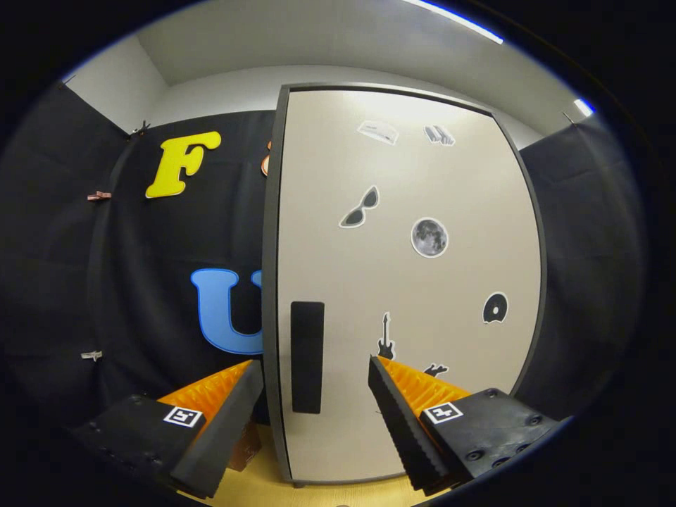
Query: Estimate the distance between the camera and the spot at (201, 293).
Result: Approximately 599mm
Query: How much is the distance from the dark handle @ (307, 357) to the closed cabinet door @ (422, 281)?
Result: Approximately 144mm
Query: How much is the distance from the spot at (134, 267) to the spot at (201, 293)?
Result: Approximately 318mm
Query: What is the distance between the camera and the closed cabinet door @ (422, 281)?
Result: Approximately 222mm
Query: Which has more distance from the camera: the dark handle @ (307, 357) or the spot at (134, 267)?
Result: The spot at (134, 267)
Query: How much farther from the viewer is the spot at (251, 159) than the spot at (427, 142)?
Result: Approximately 429mm
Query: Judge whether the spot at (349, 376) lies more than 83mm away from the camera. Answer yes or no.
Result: Yes
